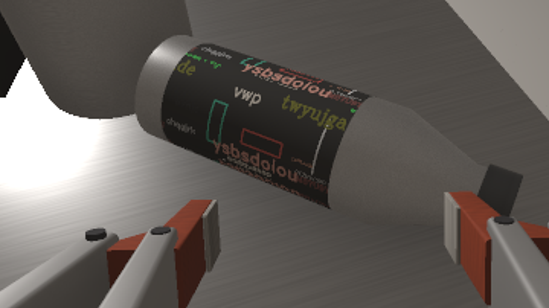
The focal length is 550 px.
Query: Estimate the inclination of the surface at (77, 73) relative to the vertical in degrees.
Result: 1 deg
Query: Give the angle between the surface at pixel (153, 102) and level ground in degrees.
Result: 61 deg
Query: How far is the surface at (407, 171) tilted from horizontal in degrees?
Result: 41 deg
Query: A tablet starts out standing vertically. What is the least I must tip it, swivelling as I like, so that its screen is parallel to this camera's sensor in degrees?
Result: 49 deg
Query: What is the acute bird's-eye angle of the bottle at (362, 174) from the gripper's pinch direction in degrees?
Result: 28 deg
